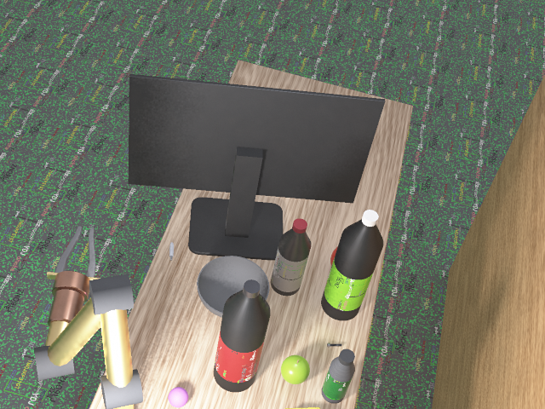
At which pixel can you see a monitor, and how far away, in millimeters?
(246, 153), 1789 millimeters

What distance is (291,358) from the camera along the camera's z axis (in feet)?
5.732

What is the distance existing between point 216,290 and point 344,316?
0.941 ft

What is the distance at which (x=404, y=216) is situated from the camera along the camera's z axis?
3.014 m

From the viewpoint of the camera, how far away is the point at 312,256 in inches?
78.40

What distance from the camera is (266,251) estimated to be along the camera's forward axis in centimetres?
197.0

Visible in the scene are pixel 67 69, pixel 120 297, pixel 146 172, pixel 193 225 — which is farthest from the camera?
pixel 67 69

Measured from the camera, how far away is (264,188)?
74.82 inches

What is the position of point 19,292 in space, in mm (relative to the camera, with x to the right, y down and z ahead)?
(-770, 268, 2597)

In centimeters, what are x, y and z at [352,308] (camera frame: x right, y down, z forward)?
(17.3, 22.4, 185.1)

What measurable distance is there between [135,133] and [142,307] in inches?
14.76

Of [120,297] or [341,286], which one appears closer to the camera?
[120,297]

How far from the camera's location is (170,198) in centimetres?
292.0

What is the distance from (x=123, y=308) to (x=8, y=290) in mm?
1288

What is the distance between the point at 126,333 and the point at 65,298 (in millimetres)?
208

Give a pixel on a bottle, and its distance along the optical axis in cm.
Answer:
(339, 377), 167.2 cm

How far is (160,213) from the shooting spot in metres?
2.873

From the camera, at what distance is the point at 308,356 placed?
71.46 inches

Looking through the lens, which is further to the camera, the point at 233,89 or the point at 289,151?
the point at 289,151
